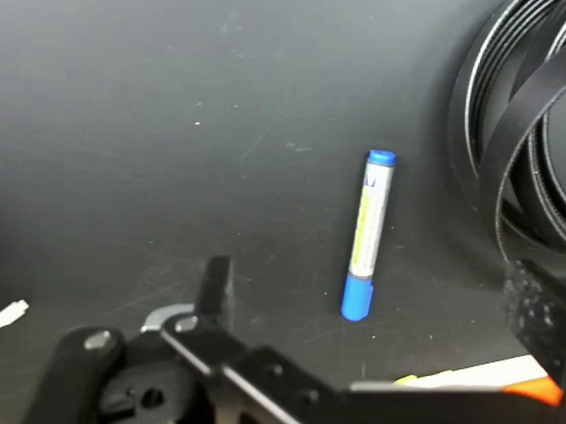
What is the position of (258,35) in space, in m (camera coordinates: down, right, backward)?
(-0.113, -0.016, -0.323)

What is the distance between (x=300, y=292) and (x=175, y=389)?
27.7 cm

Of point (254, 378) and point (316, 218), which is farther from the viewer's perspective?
point (316, 218)

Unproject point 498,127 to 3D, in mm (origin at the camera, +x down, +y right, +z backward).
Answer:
(-46, 118, -278)

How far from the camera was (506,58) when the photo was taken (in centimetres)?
30.4

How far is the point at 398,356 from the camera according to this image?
410mm

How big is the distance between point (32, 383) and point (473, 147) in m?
0.387

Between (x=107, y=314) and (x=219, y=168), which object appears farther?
(x=107, y=314)

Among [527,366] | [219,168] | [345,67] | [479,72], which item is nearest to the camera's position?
[479,72]

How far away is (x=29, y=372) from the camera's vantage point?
1.350 ft

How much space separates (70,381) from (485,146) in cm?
29.1

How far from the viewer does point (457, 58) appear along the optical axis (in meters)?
0.329

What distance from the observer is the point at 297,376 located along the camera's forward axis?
90mm

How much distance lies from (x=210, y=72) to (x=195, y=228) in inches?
4.39

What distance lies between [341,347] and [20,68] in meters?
0.308

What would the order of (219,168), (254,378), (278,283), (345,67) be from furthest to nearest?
(278,283) → (219,168) → (345,67) → (254,378)

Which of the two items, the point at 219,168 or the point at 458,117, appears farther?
the point at 219,168

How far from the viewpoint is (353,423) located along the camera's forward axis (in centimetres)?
7.6

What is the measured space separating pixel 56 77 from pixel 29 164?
0.213 feet

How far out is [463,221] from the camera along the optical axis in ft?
1.210

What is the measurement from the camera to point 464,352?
0.409 m

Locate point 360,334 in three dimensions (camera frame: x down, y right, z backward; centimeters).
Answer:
(9.8, 6.1, -40.2)

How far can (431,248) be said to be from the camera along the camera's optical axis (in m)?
0.376
